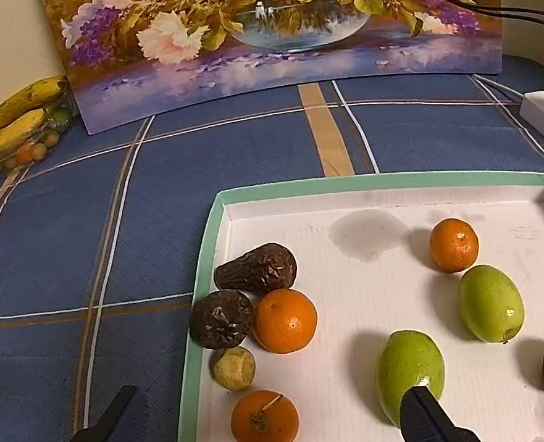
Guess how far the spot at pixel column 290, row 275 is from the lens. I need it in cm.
23.4 cm
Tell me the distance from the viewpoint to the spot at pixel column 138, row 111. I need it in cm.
46.2 cm
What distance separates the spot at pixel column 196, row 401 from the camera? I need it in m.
0.186 m
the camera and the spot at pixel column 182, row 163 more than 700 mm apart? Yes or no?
no
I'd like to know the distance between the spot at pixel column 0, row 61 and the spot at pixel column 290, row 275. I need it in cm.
56.5 cm
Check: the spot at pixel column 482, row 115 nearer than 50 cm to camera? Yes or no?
yes
